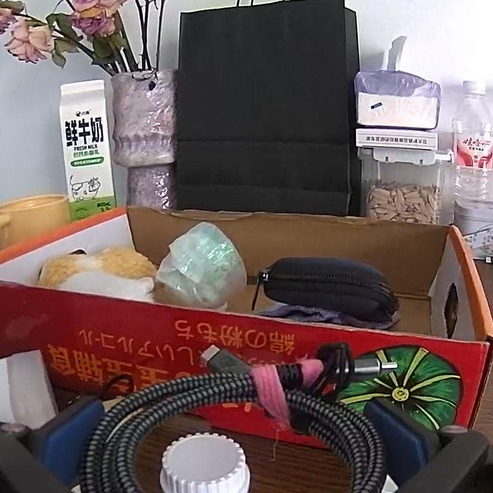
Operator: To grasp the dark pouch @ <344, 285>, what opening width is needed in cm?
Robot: approx. 2.9 cm
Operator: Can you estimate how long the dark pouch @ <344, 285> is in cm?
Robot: approx. 7.4 cm
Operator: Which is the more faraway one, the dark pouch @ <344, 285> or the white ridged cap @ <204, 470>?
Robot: the dark pouch
